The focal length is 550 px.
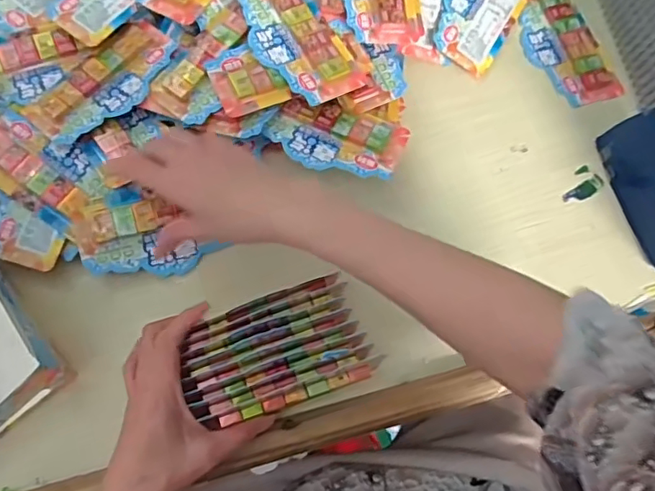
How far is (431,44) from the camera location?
0.561 meters

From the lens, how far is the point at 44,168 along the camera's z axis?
451 millimetres

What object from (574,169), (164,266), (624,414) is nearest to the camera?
(624,414)

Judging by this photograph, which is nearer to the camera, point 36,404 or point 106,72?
point 36,404

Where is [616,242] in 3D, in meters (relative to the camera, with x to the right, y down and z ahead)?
(0.263, -0.004, 0.531)

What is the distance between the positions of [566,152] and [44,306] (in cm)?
50.6

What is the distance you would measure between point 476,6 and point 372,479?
47.3 centimetres

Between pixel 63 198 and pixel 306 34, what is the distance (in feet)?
0.853

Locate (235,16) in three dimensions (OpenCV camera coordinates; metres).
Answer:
(-0.088, -0.217, 0.498)

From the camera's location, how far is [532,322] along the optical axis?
329 millimetres

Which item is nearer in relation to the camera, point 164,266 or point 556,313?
point 556,313

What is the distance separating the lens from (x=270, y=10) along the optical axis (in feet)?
1.630

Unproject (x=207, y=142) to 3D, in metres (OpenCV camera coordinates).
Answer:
(-0.093, -0.080, 0.409)

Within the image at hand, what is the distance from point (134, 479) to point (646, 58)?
590 mm

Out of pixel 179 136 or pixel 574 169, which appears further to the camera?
pixel 574 169

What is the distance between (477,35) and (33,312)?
1.650 feet

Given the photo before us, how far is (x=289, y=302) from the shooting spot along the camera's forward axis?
442 mm

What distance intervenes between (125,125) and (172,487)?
0.997 feet

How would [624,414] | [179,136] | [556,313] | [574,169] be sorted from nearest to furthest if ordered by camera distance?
1. [624,414]
2. [556,313]
3. [179,136]
4. [574,169]

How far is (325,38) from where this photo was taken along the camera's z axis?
1.589 feet

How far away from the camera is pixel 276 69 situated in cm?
47.8

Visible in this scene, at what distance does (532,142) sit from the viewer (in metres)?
0.554

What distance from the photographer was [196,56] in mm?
487
